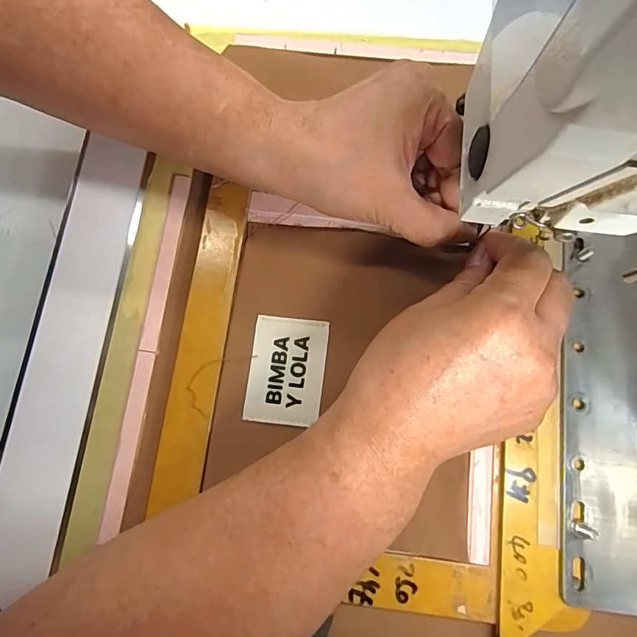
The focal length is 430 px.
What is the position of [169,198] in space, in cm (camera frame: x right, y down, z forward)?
(-9.2, -7.4, 26.6)

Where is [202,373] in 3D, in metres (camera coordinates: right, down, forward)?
(-0.063, 0.030, 0.238)

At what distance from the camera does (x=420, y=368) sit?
0.593 ft

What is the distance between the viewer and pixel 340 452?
180mm

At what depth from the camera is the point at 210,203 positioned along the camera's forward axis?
0.258 m

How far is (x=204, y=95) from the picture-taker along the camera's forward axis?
0.652 feet

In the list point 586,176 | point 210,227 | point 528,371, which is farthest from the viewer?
point 210,227

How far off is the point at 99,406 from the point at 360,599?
17.0cm

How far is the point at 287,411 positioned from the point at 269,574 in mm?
84

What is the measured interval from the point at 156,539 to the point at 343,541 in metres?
0.078

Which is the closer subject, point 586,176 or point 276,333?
point 586,176

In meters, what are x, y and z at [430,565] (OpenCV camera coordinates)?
(0.057, 0.124, 0.220)

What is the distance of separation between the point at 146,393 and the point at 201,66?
0.170 meters

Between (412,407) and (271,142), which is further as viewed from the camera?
(271,142)

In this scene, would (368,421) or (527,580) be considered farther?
(527,580)

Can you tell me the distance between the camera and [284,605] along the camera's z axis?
17.0 centimetres

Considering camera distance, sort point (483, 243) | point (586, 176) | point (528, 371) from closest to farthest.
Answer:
1. point (586, 176)
2. point (528, 371)
3. point (483, 243)

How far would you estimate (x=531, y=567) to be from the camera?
0.212 metres

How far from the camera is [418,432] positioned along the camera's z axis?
7.18 inches

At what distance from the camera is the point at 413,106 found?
195 mm

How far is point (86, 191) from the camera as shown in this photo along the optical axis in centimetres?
27.0

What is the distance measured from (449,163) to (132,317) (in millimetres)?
193

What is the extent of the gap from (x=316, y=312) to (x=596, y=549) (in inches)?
7.14
